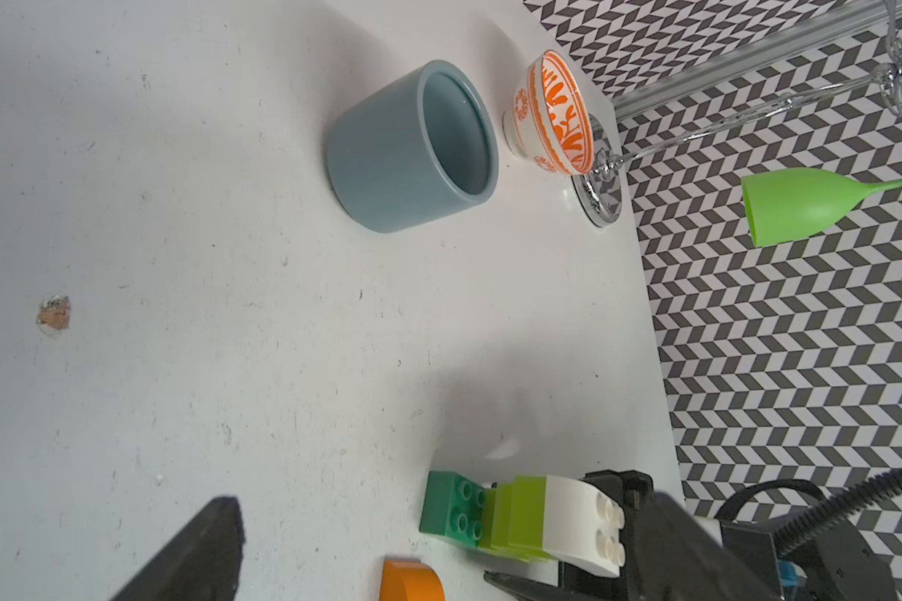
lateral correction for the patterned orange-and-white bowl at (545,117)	11 cm to the right
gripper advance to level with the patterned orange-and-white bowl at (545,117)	36 cm
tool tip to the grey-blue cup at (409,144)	17 cm
